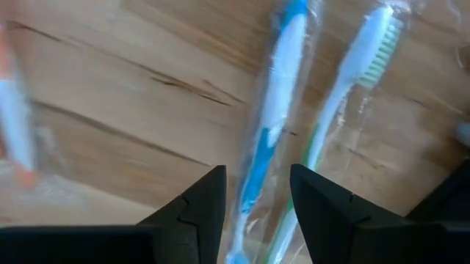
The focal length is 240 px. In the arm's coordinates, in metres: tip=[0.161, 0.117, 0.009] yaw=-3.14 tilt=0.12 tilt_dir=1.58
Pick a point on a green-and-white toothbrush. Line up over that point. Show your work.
Green-and-white toothbrush: at (352, 81)
Where the gripper would land: (261, 159)
Error right in the picture ≈ 0.039 m
Error up in the picture ≈ 0.038 m
Picture right, in the arm's axes = (cos(yaw), sin(yaw)) = (cos(-3.14), sin(-3.14)) = (-1.000, -0.002)
Picture up, in the arm's axes = (-sin(yaw), cos(yaw)) = (0.002, -1.000)
Move = error right × picture right + error up × picture up = 0.039 × (-1.000, -0.002) + 0.038 × (0.002, -1.000) = (-0.039, -0.038) m
Goal = tip + move = (0.161, 0.117) + (-0.039, -0.038) = (0.122, 0.079) m
Length of the move = √((-0.039)² + (-0.038)²) = 0.054 m
Already lined up (within 0.02 m)? 0.054 ≥ 0.02, so no
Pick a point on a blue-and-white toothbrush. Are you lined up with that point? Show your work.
Blue-and-white toothbrush: at (273, 110)
Where the gripper would land: (261, 159)
Error right in the picture ≈ 0.005 m
Error up in the picture ≈ 0.026 m
Picture right, in the arm's axes = (cos(yaw), sin(yaw)) = (cos(-3.14), sin(-3.14)) = (-1.000, -0.002)
Picture up, in the arm's axes = (-sin(yaw), cos(yaw)) = (0.002, -1.000)
Move = error right × picture right + error up × picture up = 0.005 × (-1.000, -0.002) + 0.026 × (0.002, -1.000) = (-0.005, -0.026) m
Goal = tip + move = (0.161, 0.117) + (-0.005, -0.026) = (0.156, 0.091) m
Length of the move = √((-0.005)² + (-0.026)²) = 0.026 m
Lined up (within 0.02 m)? 0.026 ≥ 0.02, so no
